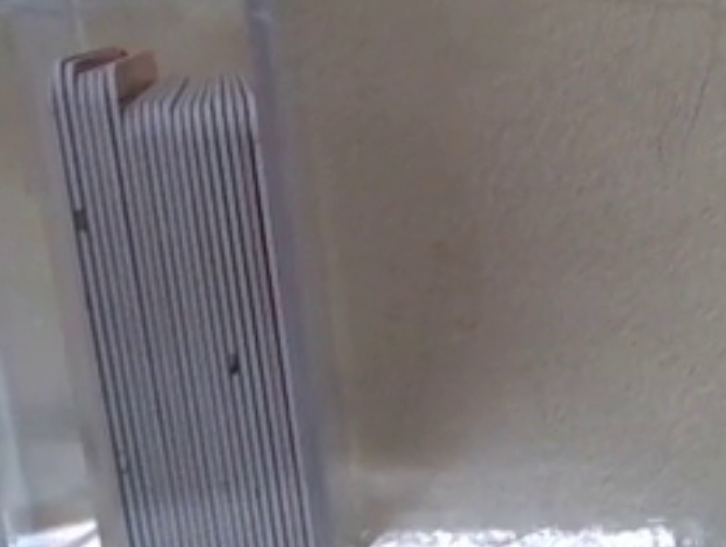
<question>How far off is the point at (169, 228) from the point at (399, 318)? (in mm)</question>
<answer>85 millimetres</answer>
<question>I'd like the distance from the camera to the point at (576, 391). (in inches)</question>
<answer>6.9 inches</answer>
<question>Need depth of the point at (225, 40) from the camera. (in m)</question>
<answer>0.175 metres</answer>
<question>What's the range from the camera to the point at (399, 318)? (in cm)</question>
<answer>18.1 centimetres</answer>
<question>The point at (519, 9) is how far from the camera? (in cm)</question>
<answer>16.3 centimetres</answer>
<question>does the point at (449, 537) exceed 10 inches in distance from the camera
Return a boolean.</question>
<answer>False</answer>
